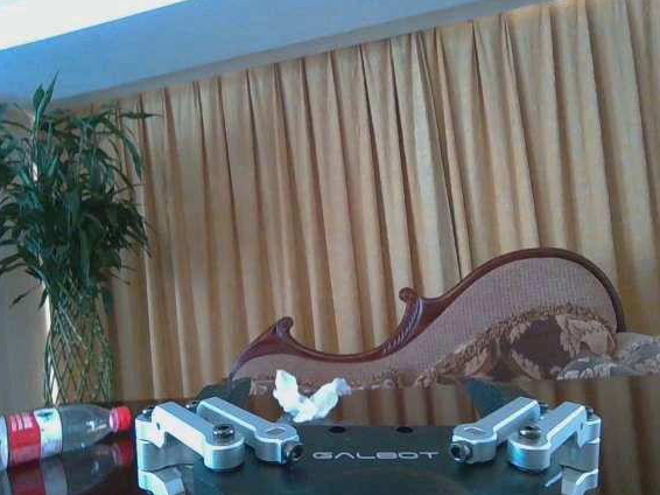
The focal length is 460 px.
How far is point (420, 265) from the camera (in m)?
2.460
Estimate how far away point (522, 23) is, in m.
2.410
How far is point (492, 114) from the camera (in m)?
2.439
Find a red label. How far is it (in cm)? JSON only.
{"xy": [22, 426], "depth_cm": 55.1}
